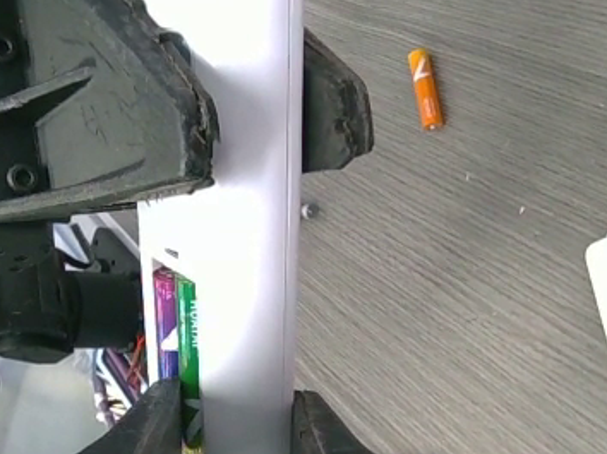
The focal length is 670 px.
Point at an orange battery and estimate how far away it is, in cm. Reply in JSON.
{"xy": [420, 62], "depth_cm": 34.2}
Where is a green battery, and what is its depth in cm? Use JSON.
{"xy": [187, 293], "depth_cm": 13.2}
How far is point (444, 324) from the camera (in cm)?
33.7
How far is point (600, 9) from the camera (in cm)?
28.1
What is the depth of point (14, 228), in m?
0.280
